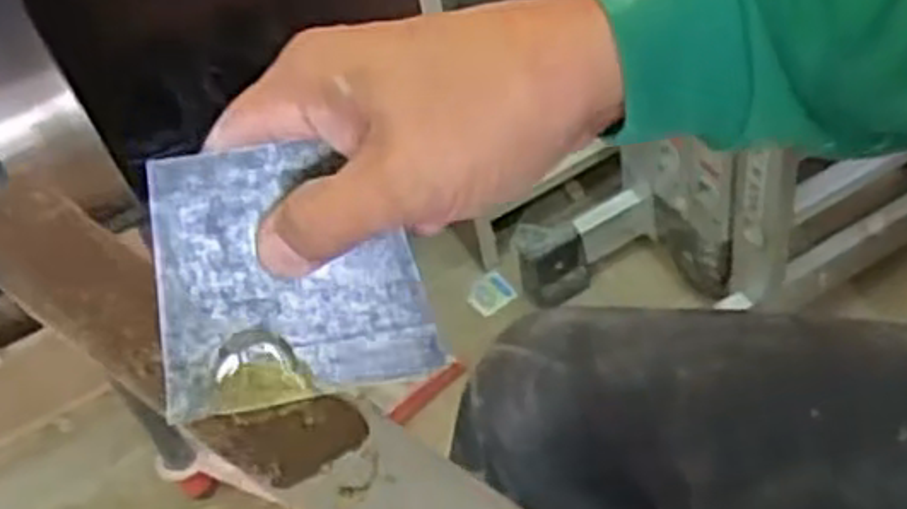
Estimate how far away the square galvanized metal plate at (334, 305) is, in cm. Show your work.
Endpoints: (157, 299), (414, 255)
Actual size: about 9.4 cm
Apparent size = sqrt((414 - 157)^2 + (299 - 255)^2) = 261 px
Focal length: about 1080 px
Distance from the camera = focal length * actual size / apparent size = 1080 * 9.4 / 261 = 38.9 cm
